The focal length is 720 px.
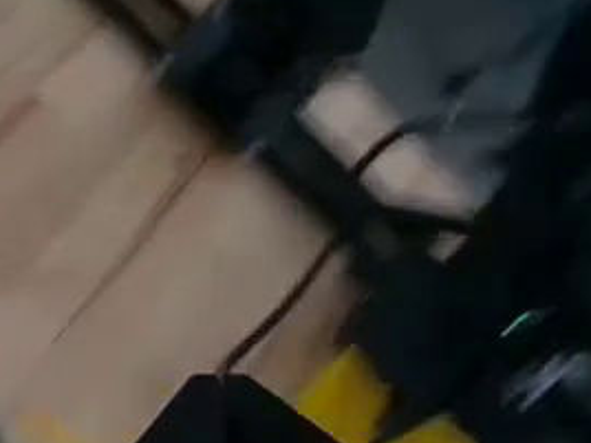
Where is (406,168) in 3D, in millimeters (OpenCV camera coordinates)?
(112, -54, 792)

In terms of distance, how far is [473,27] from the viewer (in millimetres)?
2764

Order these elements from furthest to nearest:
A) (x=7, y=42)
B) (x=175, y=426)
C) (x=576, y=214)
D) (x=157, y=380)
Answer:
(x=7, y=42)
(x=157, y=380)
(x=576, y=214)
(x=175, y=426)

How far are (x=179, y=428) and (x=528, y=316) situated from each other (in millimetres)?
396

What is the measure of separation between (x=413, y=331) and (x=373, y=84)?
75.71 inches

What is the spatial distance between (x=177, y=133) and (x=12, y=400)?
28.0 cm

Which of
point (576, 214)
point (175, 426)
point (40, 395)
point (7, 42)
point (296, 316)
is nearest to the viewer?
point (175, 426)

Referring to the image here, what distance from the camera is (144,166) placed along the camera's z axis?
0.59 m

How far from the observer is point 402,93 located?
2366mm

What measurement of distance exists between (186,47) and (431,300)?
32.0 cm

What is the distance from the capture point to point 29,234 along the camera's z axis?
0.50 meters

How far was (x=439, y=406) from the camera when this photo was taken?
1.588ft

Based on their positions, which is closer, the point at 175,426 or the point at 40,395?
the point at 175,426

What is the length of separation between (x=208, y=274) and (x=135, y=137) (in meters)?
0.13

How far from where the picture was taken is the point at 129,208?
1.848 ft

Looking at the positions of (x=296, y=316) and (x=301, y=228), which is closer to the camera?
(x=296, y=316)

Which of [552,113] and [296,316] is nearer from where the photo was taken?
[552,113]

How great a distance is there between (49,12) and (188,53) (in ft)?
0.40

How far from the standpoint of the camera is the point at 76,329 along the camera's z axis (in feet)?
1.62

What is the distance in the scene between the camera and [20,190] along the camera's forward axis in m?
0.51

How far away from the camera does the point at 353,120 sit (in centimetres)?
77.3

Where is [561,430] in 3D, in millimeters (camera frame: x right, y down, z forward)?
(264, 213, 762)

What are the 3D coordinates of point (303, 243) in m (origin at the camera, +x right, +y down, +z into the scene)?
(0.005, 0.021, 0.667)
